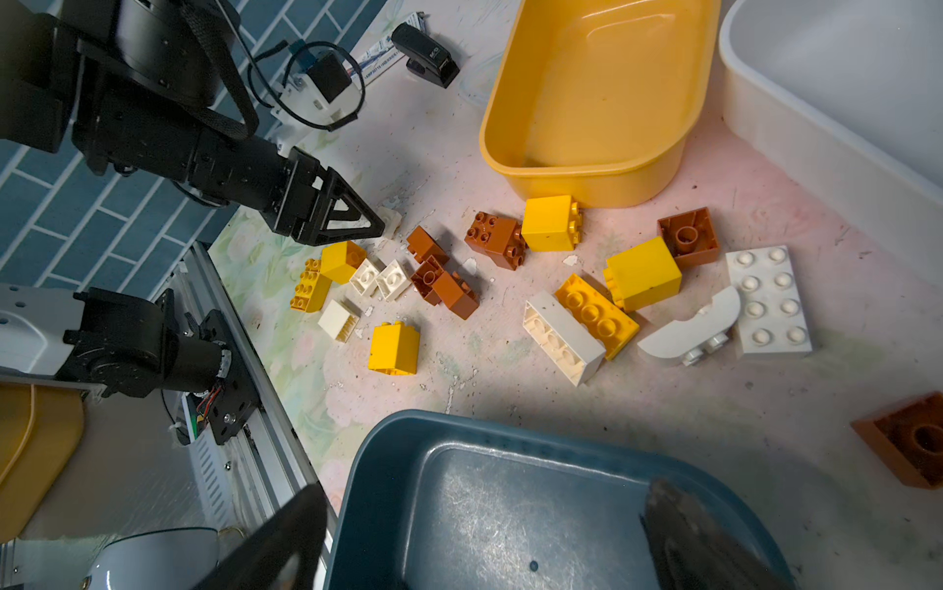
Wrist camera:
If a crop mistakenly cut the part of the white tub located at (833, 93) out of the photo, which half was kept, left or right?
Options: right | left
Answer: left
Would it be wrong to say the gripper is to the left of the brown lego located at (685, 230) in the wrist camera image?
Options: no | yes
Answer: no
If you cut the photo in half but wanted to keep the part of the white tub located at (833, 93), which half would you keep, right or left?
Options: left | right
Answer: right
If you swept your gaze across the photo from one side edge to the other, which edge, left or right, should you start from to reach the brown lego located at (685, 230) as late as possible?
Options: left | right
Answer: left
